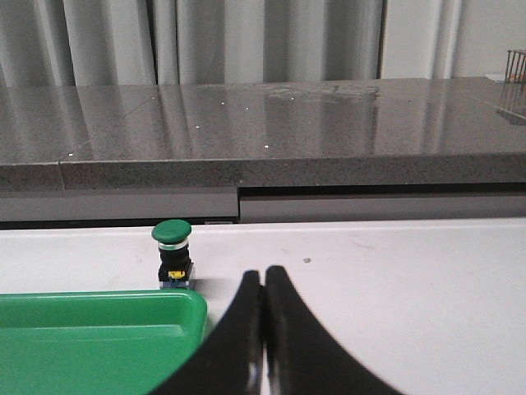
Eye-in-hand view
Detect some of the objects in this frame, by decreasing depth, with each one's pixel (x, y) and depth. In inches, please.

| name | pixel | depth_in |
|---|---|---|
| black jar with green lid | [176, 270] | 15.6 |
| green tray | [120, 342] | 14.4 |

